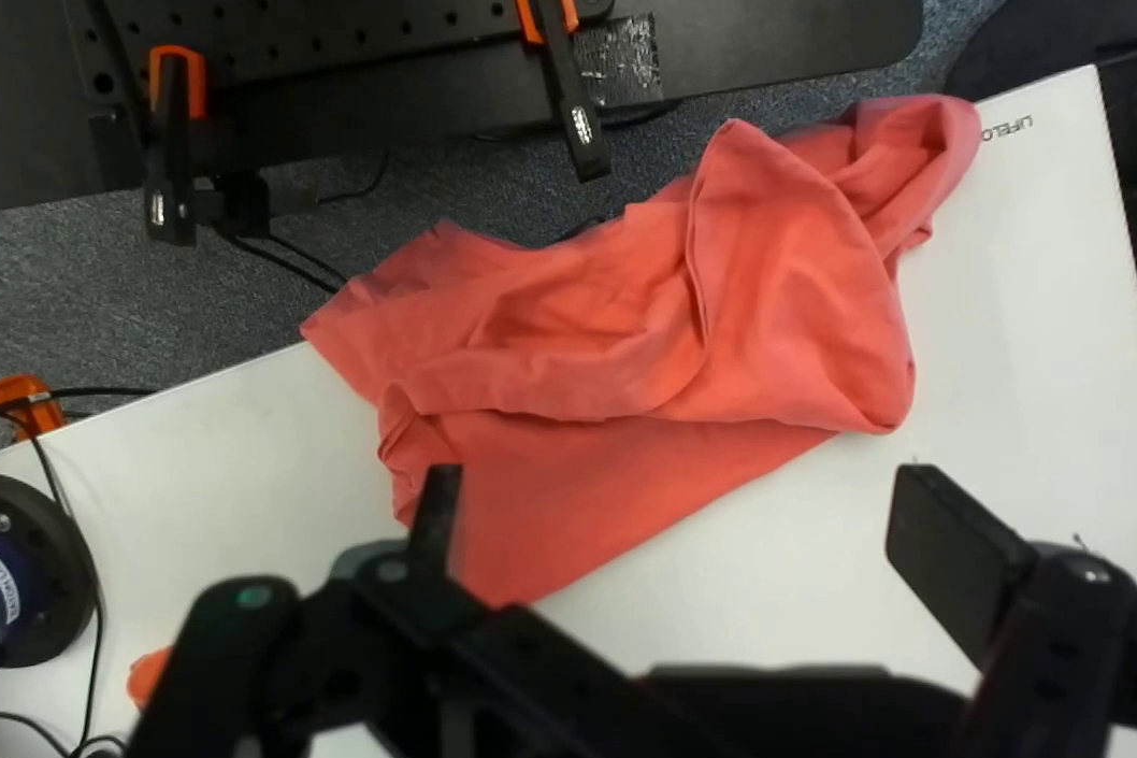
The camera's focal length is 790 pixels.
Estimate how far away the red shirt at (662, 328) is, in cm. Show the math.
Real span ≈ 38.3 cm
Edges: (382, 462), (952, 190)
Span in pixels = √((952 - 382)² + (462 - 190)²) = 632 px
Distance = focal length · real span / span in pixels = 790 · 38.3 / 632 = 47.9 cm
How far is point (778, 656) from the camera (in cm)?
56.6
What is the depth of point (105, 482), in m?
0.607
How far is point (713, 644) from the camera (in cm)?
56.8
